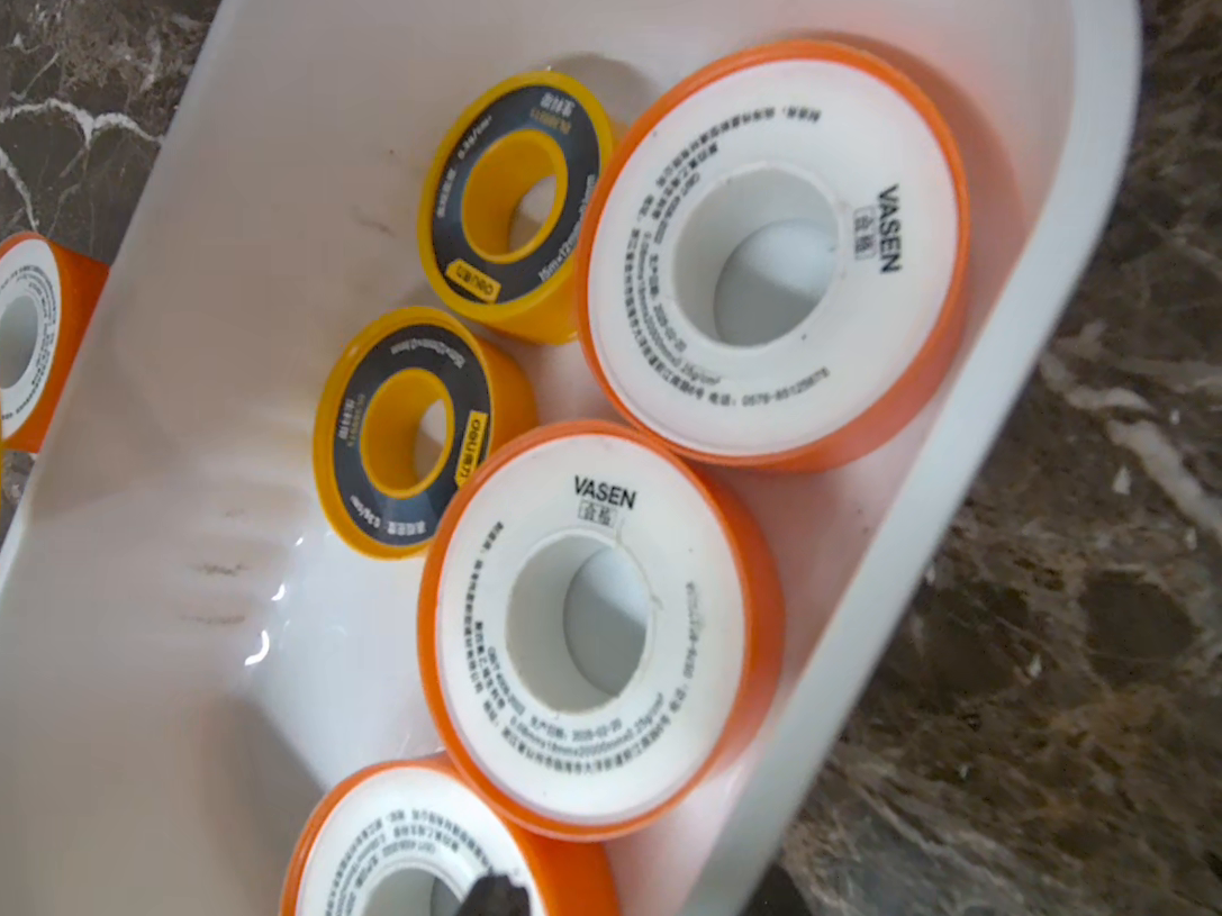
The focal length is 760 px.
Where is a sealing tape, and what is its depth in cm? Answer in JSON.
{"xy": [777, 236], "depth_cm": 14.8}
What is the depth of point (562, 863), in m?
0.144
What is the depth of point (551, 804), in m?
0.141
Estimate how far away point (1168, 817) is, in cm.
12.0
